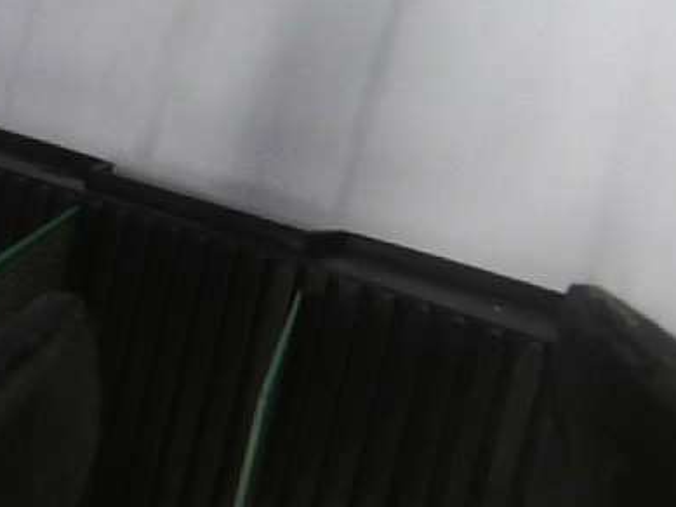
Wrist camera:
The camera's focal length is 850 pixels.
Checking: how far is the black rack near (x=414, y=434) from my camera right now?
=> around 0.224 m
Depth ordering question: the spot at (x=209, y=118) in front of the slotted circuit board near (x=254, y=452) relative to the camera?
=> no
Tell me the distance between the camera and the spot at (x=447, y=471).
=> around 0.221 m
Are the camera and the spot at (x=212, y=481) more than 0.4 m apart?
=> no
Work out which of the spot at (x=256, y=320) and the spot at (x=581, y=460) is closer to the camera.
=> the spot at (x=581, y=460)
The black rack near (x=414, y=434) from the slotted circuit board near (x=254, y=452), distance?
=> around 0.045 m
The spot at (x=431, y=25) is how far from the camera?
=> around 0.253 m
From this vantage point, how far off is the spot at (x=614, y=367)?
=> around 0.100 m
